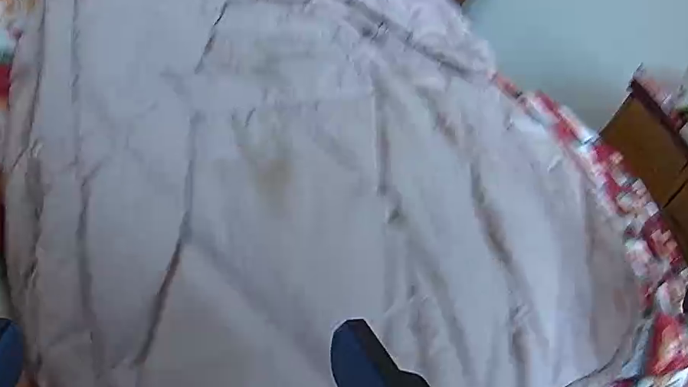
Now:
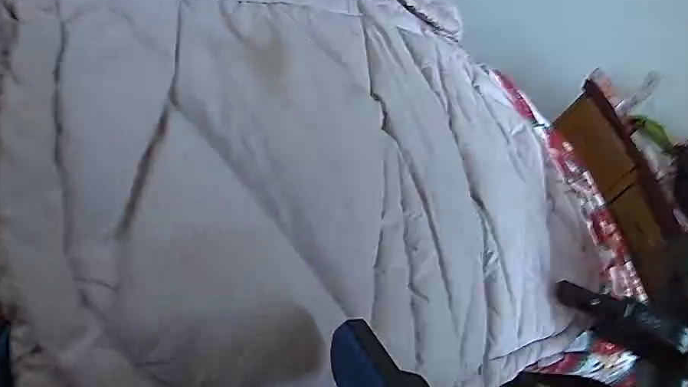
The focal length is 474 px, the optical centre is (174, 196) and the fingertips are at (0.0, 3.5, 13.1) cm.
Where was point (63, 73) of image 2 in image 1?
[86, 230]
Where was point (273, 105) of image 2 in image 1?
[277, 222]
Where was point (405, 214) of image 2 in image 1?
[413, 300]
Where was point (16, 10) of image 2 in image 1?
[41, 175]
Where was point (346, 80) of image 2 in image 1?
[352, 179]
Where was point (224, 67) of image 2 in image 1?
[231, 191]
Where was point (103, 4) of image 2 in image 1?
[118, 148]
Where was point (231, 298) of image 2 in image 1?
out of view
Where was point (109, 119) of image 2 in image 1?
[127, 267]
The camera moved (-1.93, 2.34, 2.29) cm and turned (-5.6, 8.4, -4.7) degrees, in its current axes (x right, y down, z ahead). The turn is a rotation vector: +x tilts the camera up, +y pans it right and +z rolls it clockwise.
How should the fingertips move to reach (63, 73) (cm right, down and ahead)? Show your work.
Same point in image 1: (86, 230)
Lens distortion: small
Corrected for the turn = (86, 230) rotated by (5.6, -8.4, 4.7) degrees = (11, 173)
Parallax in y = 173 − 73 = 100 px
Pixels from centre = 173 − 196 = -23 px
Depth = (focal length × move down − pixels from centre × move ahead) ÷ parallax = (474 × 2.34 − (-23) × 2.29) ÷ 100 = (1109.16 − (-52.67)) ÷ 100 = 1161.83 ÷ 100 = 11.6 cm
Right of the camera ≈ -2.9 cm
Down from the camera ≈ -3.2 cm
Offset = (right, down, depth) − fingertips = (-2.9, -3.2, 11.6) − (0.0, 3.5, 13.1) = (-2.9, -6.7, -1.5) cm
If I closed now, would that point be between the fingertips? no
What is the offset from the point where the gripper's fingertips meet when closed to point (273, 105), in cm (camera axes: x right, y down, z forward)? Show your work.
Same point in image 1: (277, 222)
Lens distortion: small
Corrected for the turn = (277, 222) rotated by (5.6, -8.4, 4.7) degrees = (205, 181)
Parallax in y = 181 − 105 = 76 px
Pixels from centre = 181 − 196 = -15 px
Depth = (focal length × move down − pixels from centre × move ahead) ÷ parallax = (474 × 2.34 − (-15) × 2.29) ÷ 76 = (1109.16 − (-34.35)) ÷ 76 = 1143.51 ÷ 76 = 15.0 cm
Right of the camera = (x − centre x) × depth ÷ focal length = (273 − 174) × 15.0 ÷ 474 = 3.1 cm
Down from the camera = (y − centre y) × depth ÷ focal length = (105 − 196) × 15.0 ÷ 474 = -2.9 cm
Offset = (right, down, depth) − fingertips = (3.1, -2.9, 15.0) − (0.0, 3.5, 13.1) = (3.1, -6.4, 1.9) cm
If I closed now, would that point be between the fingertips? no
